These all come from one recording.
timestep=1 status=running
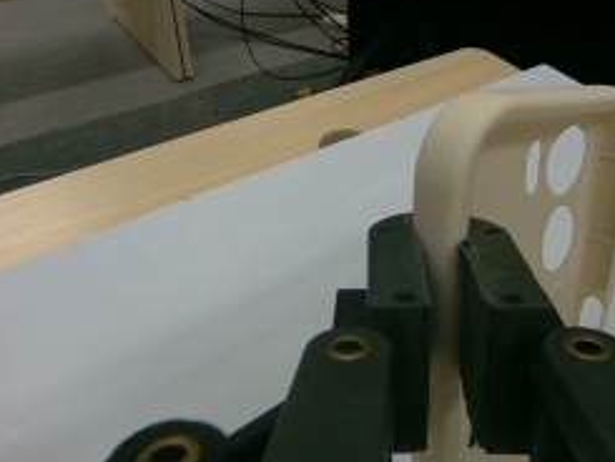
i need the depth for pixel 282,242 About 36.5 cm.
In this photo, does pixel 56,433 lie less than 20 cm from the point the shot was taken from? No.
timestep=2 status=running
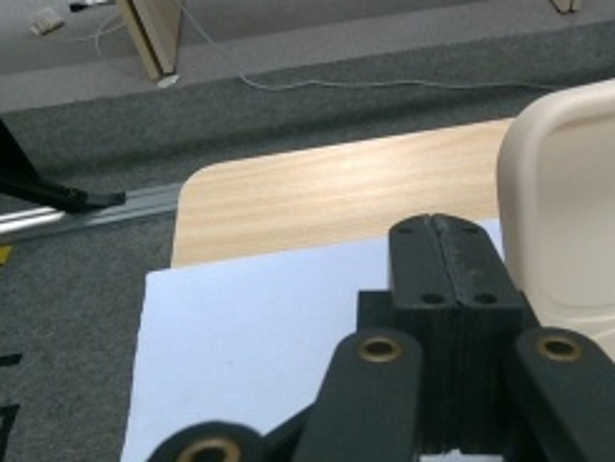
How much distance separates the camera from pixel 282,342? About 24.4 cm.
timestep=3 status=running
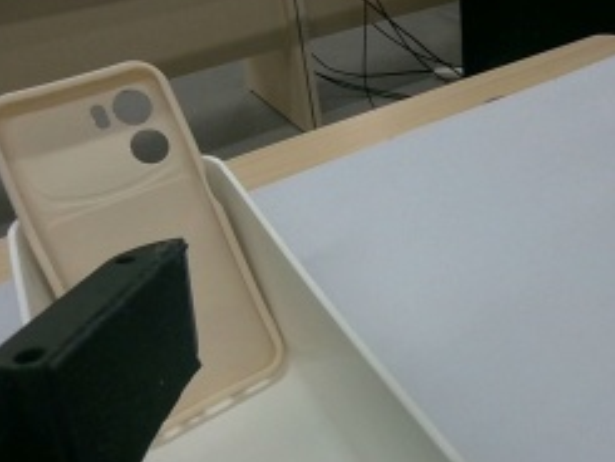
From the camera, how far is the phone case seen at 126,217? About 27.6 cm.
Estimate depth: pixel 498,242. About 34.0 cm.
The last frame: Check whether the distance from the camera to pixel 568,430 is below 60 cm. Yes.
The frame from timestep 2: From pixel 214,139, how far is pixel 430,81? About 54.8 cm.
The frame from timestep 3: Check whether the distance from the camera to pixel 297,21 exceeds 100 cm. Yes.
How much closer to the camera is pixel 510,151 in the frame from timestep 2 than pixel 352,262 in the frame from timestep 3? 24.9 cm.
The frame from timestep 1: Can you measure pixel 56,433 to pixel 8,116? About 147.8 cm.
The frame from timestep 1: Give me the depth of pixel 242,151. About 46.3 cm.
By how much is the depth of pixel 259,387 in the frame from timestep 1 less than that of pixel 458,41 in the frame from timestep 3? 192.3 cm.
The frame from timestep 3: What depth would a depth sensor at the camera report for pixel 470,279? About 31.7 cm.
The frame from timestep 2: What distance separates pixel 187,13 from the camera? About 169.9 cm.
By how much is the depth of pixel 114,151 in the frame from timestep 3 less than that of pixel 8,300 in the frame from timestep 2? 89.6 cm.
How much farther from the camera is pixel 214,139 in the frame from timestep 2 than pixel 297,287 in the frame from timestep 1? 99.4 cm.
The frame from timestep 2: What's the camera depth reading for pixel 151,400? About 23.5 cm.
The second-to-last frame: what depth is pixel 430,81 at About 133.7 cm.
